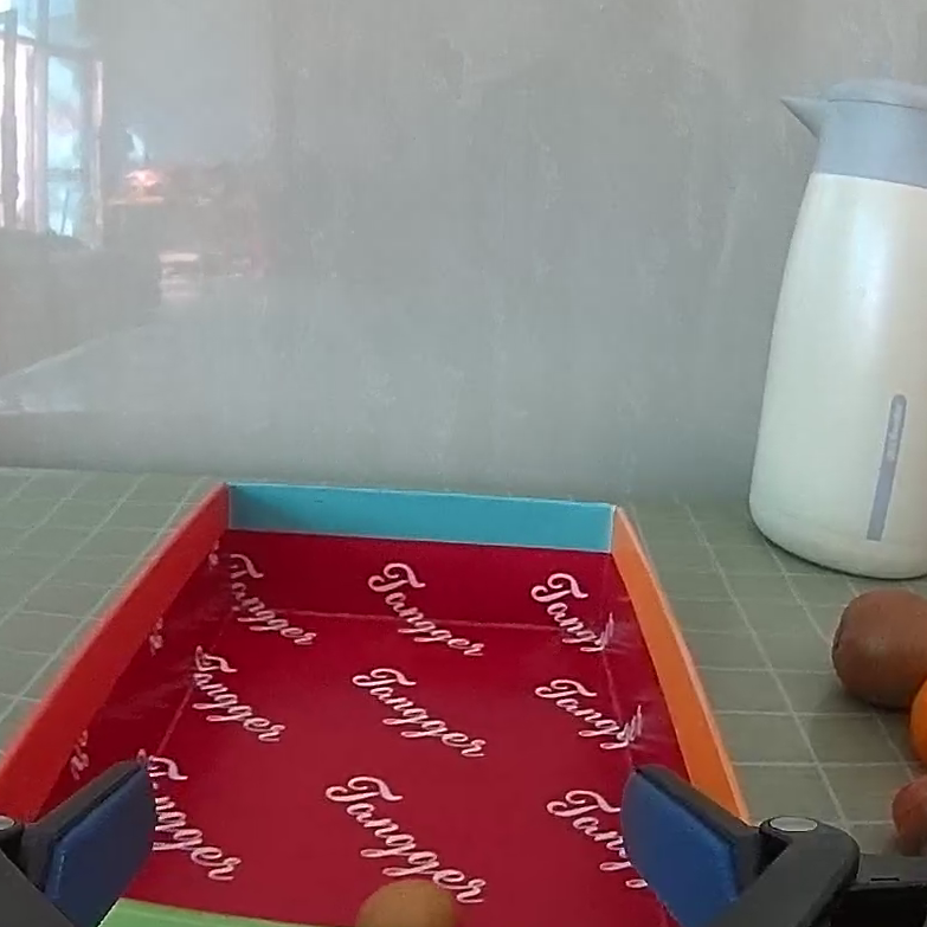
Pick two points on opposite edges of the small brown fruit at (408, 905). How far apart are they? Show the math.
Actual size: about 2.2 cm
Endpoints: (363, 904), (457, 908)
Apparent size = sqrt((457 - 363)^2 + (908 - 904)^2) = 94 px
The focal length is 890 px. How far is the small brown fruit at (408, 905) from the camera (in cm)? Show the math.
Distance from the camera = focal length * actual size / apparent size = 890 * 2.2 / 94 = 20.8 cm
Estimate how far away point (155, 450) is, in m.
0.596
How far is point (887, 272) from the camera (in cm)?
37.6
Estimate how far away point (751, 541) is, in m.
0.470
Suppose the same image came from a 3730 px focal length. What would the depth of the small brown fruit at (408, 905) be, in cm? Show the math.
Distance from the camera = focal length * actual size / apparent size = 3730 * 2.2 / 94 = 87.3 cm
